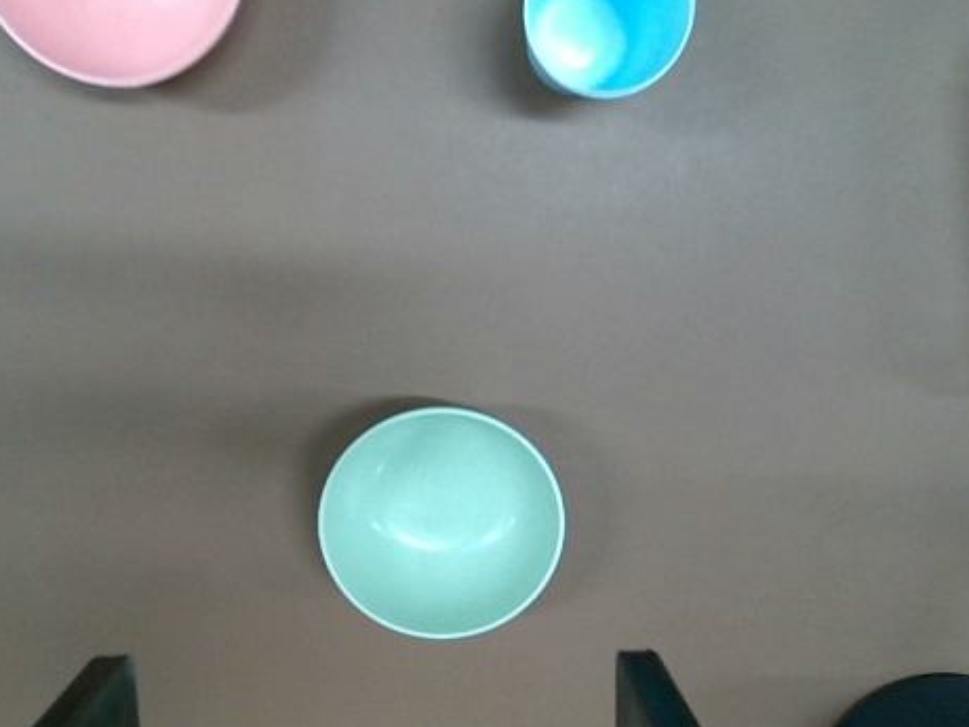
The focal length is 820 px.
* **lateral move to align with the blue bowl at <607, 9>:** Right by 10.7 centimetres.
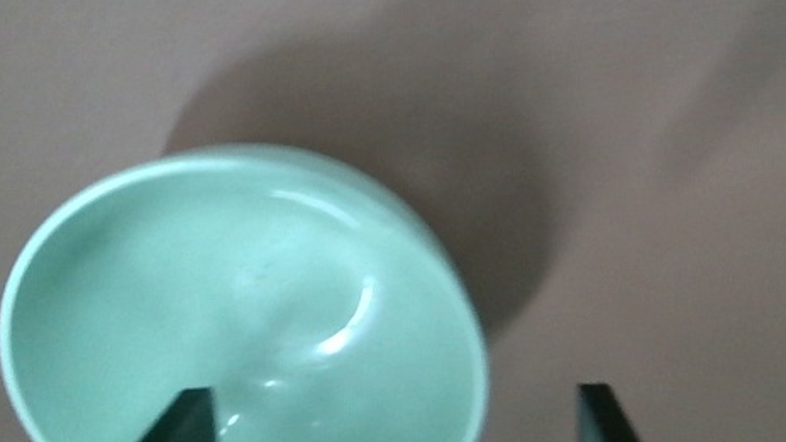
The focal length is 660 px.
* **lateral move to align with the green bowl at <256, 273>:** Left by 5.0 centimetres.
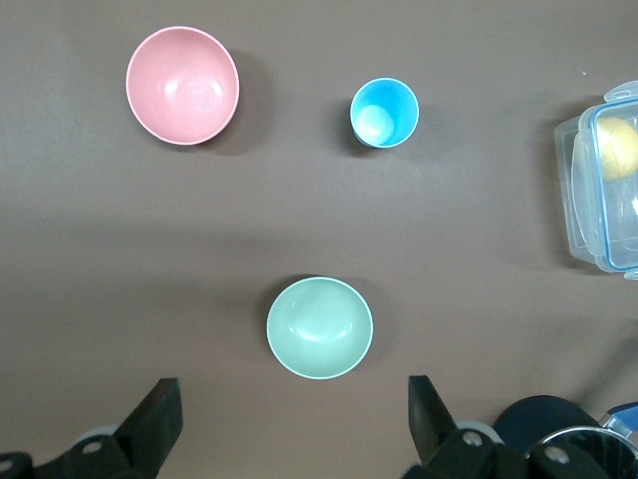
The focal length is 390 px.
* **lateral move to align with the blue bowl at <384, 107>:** Right by 9.5 centimetres.
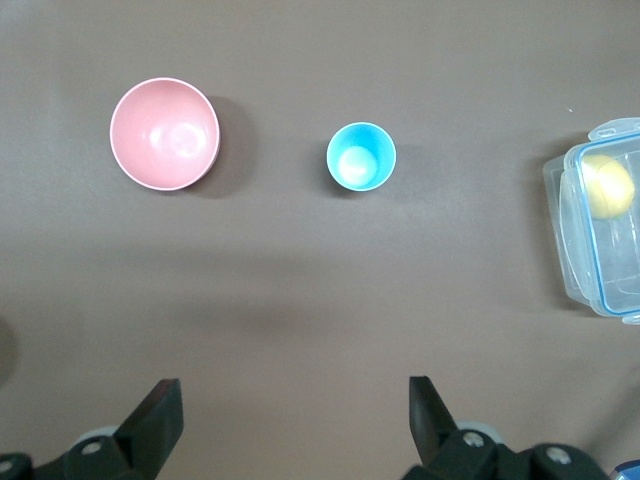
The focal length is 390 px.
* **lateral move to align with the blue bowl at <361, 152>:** Right by 6.5 centimetres.
